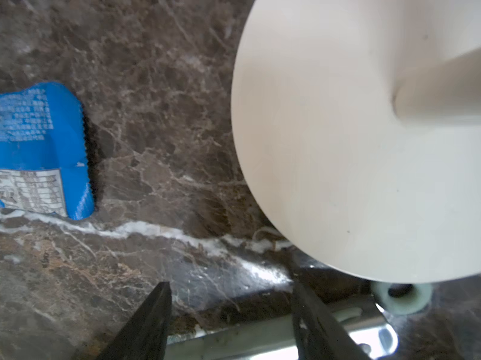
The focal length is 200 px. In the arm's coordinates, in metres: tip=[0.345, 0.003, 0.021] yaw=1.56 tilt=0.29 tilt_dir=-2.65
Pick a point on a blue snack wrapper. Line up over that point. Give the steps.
Blue snack wrapper: at (15, 155)
Going straight down, the gripper lands at: (234, 274)
Error right in the picture ≈ -0.104 m
Error up in the picture ≈ 0.060 m
Picture right, in the arm's axes = (cos(yaw), sin(yaw)) = (cos(1.56), sin(1.56)) = (0.011, 1.000)
Picture up, in the arm's axes = (-sin(yaw), cos(yaw)) = (-1.000, 0.011)
Move = error right * picture right + error up * picture up = -0.104 * (0.011, 1.000) + 0.060 * (-1.000, 0.011) = (-0.061, -0.103) m
New position = tip + move = (0.345, 0.003) + (-0.061, -0.103) = (0.284, -0.100) m
Length of the move = sqrt((-0.061)^2 + (-0.103)^2) = 0.120 m
Already lined up (within 0.02 m)? 0.120 >= 0.02, so no
